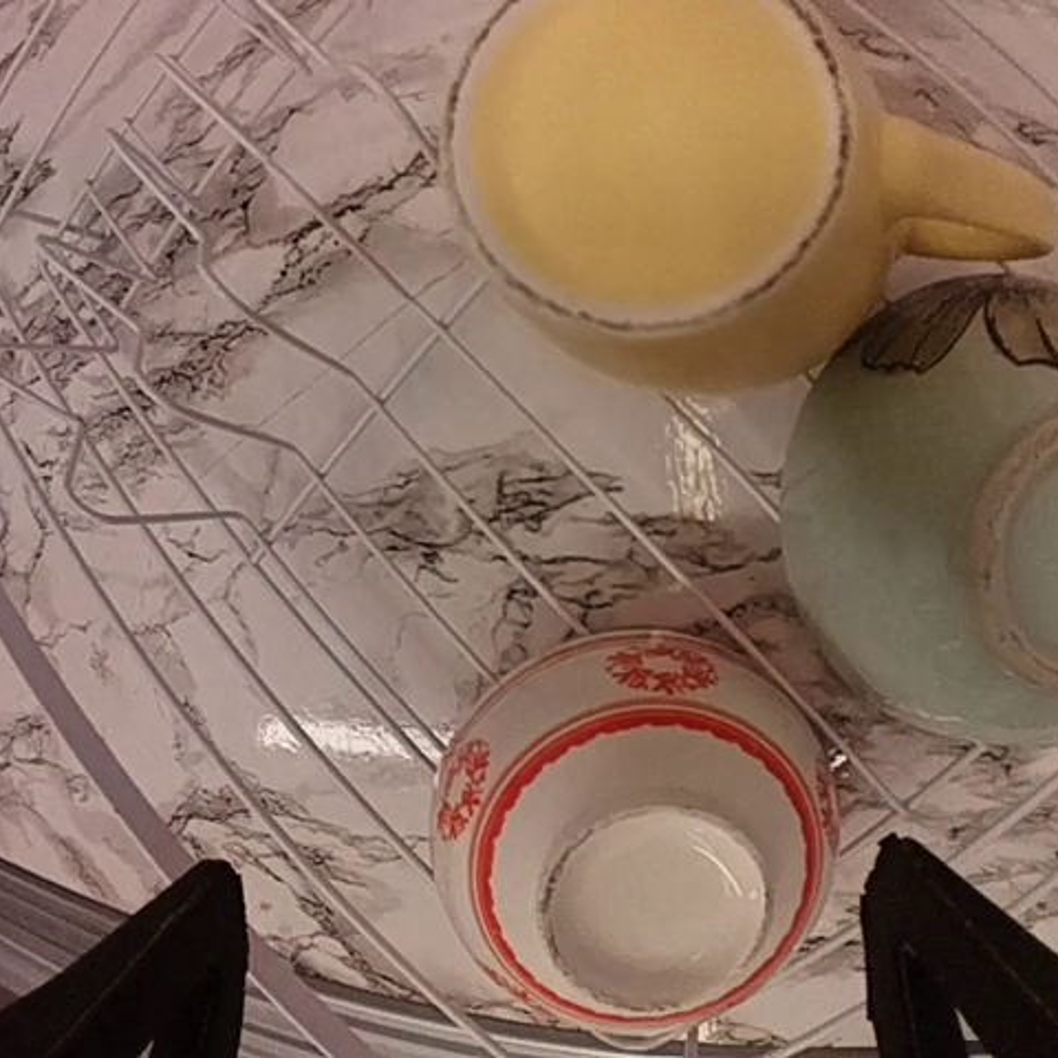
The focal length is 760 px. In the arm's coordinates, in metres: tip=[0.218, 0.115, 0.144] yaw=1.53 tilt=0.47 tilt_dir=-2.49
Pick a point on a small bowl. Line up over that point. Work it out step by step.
Small bowl: at (635, 832)
Spot straight below the gripper: (643, 733)
Offset right in the image ≈ 0.003 m
Offset up in the image ≈ -0.014 m
Image right, in the arm's axes = (cos(yaw), sin(yaw)) = (cos(1.53), sin(1.53)) = (0.041, 0.999)
Image up, in the arm's axes = (-sin(yaw), cos(yaw)) = (-0.999, 0.041)
Move = offset right * image right + offset up * image up = 0.003 * (0.041, 0.999) + (-0.014) * (-0.999, 0.041) = (0.014, 0.002) m
New position = tip + move = (0.218, 0.115) + (0.014, 0.002) = (0.232, 0.117) m
Length of the move = sqrt(0.014^2 + 0.002^2) = 0.014 m
Lined up before the move (within 0.02 m)? 0.014 < 0.02, so yes
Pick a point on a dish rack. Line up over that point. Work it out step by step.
Dish rack: at (78, 276)
Spot straight below the gripper: (643, 733)
Offset right in the image ≈ -0.260 m
Offset up in the image ≈ 0.145 m
Image right, in the arm's axes = (cos(yaw), sin(yaw)) = (cos(1.53), sin(1.53)) = (0.041, 0.999)
Image up, in the arm's axes = (-sin(yaw), cos(yaw)) = (-0.999, 0.041)
Move = offset right * image right + offset up * image up = -0.260 * (0.041, 0.999) + 0.145 * (-0.999, 0.041) = (-0.156, -0.254) m
New position = tip + move = (0.218, 0.115) + (-0.156, -0.254) = (0.062, -0.139) m
Length of the move = sqrt((-0.156)^2 + (-0.254)^2) = 0.298 m
Lined up before the move (within 0.02 m)? 0.298 >= 0.02, so no
